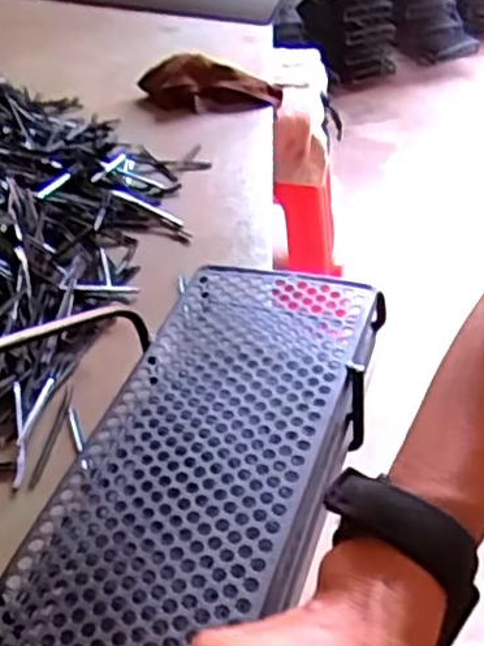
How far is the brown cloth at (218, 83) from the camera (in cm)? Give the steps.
Edge pixels: (137, 85), (281, 86)
True size ~ 18.9 cm
Apparent size = sqrt((281 - 137)**2 + (86 - 85)**2) = 144 px
Focal length ~ 780 px
Distance from the camera = focal length * true size / apparent size = 780 * 18.9 / 144 = 102.4 cm
